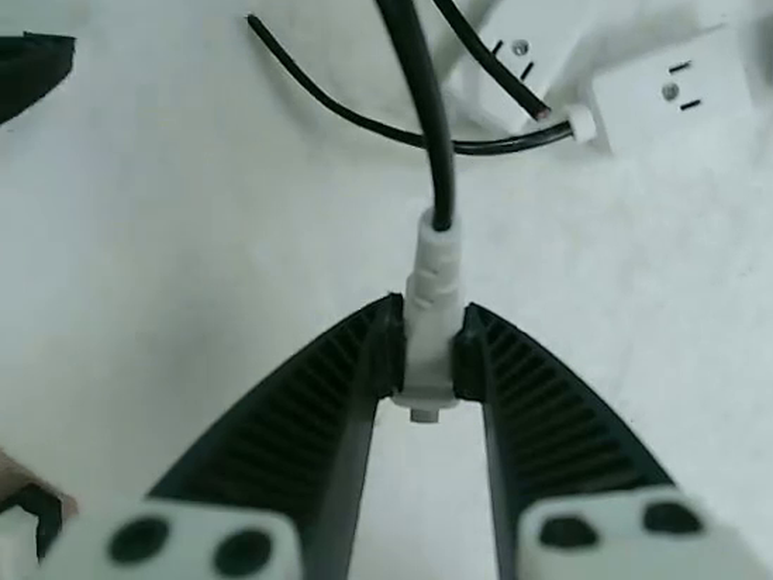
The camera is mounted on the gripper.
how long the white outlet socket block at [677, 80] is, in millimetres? about 49 mm
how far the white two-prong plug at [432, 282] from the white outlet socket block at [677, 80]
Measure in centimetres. about 13 cm
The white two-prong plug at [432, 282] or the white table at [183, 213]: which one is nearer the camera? the white two-prong plug
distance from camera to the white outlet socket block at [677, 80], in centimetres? about 21 cm
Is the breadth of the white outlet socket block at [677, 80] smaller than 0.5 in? no
